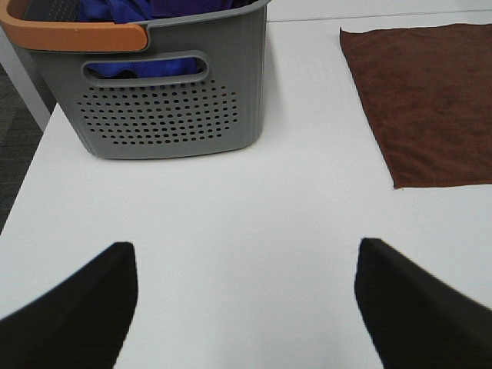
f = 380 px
The lateral offset of the orange handle near x=78, y=34 from the gripper fingertips is 5.4 inches to the left.
The grey perforated plastic laundry basket near x=170, y=108 sits 12.3 inches from the gripper's fingertips.
The estimated depth of the orange handle near x=78, y=34 from the camera is 12.8 inches.
